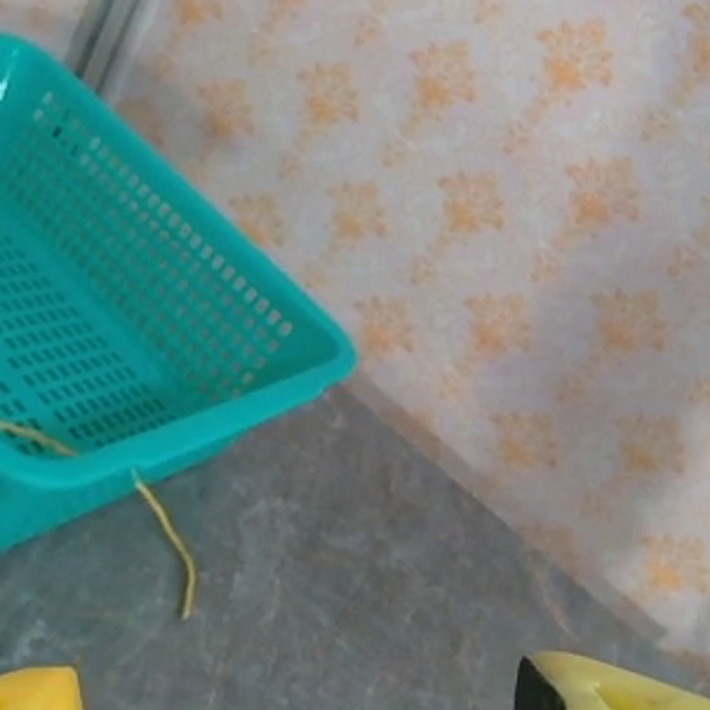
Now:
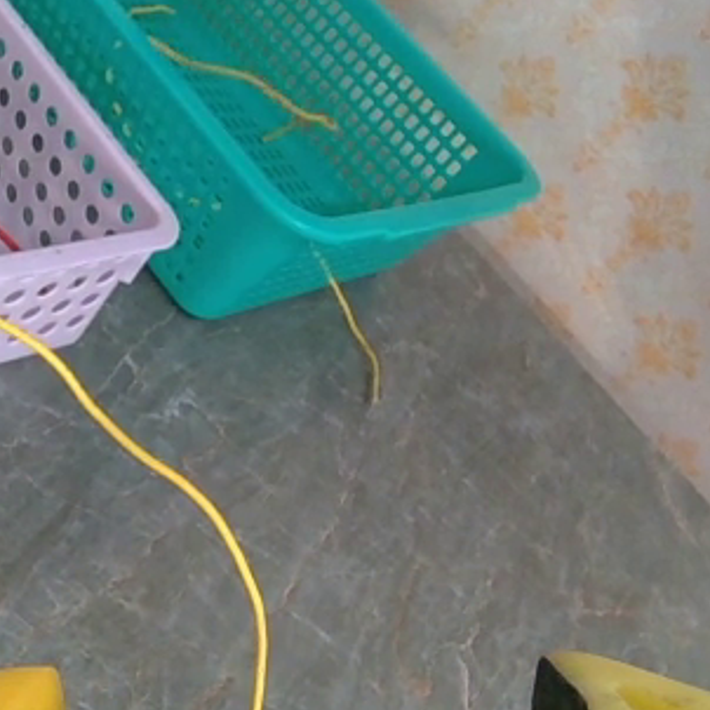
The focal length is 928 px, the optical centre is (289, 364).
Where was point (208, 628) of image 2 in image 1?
out of view
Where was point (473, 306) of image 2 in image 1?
[332, 441]
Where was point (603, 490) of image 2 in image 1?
[480, 608]
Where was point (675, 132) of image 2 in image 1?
[498, 241]
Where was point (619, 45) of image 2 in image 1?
[432, 165]
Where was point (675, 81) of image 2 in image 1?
[489, 193]
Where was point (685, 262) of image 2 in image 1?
[528, 360]
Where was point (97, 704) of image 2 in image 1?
out of view
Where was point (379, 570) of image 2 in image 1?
out of view
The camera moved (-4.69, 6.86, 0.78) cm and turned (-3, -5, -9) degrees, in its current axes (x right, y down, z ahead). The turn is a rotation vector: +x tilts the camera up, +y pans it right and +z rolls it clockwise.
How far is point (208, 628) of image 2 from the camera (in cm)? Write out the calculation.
Match in image 1: out of view, so can't triangulate
Depth by eye ≈ 35.7 cm
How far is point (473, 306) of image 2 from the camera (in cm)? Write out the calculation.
Match in image 1: (332, 441)
Lens distortion: small
Corrected for the turn = (332, 441) rotated by (3, 5, 9) degrees = (404, 405)
Disparity in y = 405 − 306 = 99 px
Pixels from centre = 405 − 364 = 41 px
Depth = (focal length × move down − pixels from centre × move ahead) ÷ disparity = (928 × 6.86 − 41 × 0.78) ÷ 99 = (6366.08 − 31.98) ÷ 99 = 6334.1 ÷ 99 = 64.0 cm
